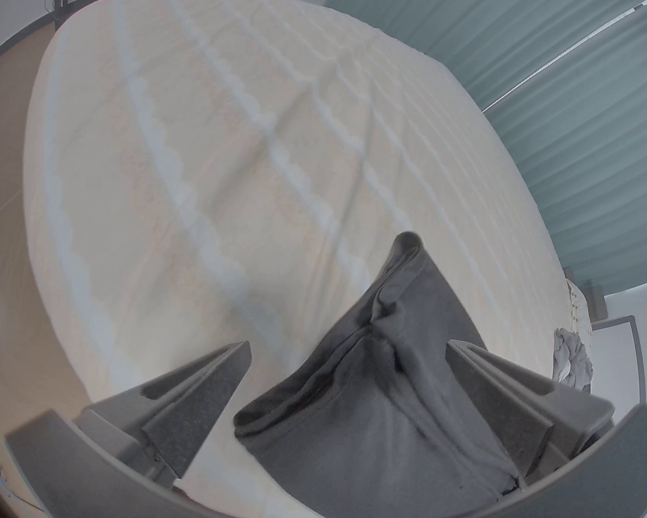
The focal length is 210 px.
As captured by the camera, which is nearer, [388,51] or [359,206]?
[359,206]

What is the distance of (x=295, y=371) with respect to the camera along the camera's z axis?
0.383 feet

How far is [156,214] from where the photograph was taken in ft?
0.336

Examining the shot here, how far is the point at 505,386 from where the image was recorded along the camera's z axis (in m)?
0.048

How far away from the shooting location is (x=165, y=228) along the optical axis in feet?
0.339

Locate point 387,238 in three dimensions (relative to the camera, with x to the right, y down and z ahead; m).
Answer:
(0.055, -0.017, 0.176)

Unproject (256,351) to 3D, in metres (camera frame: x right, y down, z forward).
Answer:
(-0.037, 0.050, 0.111)

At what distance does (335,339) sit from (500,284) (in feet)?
0.977

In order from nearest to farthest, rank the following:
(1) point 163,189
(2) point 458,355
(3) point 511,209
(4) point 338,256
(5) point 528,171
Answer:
(2) point 458,355
(1) point 163,189
(4) point 338,256
(3) point 511,209
(5) point 528,171

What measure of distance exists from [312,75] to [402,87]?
0.725 feet

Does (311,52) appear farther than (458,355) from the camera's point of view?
Yes

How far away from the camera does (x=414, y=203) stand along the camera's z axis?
0.208m

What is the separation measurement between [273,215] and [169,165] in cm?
7.4

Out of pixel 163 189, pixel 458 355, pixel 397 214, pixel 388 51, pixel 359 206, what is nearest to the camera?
pixel 458 355

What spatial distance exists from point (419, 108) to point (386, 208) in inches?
10.91

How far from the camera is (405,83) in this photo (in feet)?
1.043

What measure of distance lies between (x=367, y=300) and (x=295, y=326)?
55 millimetres

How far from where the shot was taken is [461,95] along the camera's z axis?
0.617 m

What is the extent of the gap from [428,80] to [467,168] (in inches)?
13.00

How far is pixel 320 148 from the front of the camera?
168 millimetres

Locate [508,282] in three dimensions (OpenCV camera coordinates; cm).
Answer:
(30.9, 4.6, 28.3)

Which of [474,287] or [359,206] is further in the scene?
[474,287]

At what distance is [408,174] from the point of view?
0.218 metres
